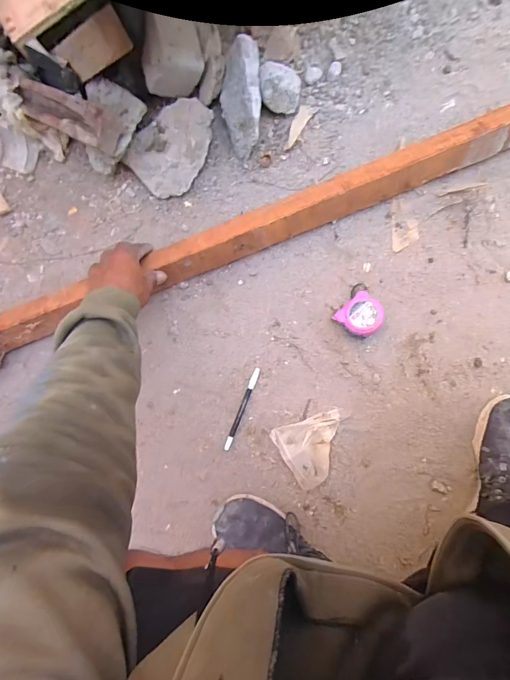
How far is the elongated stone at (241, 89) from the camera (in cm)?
58.1
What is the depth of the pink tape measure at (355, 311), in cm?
58.5
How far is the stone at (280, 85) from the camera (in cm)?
59.3
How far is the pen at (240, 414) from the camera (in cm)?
60.3
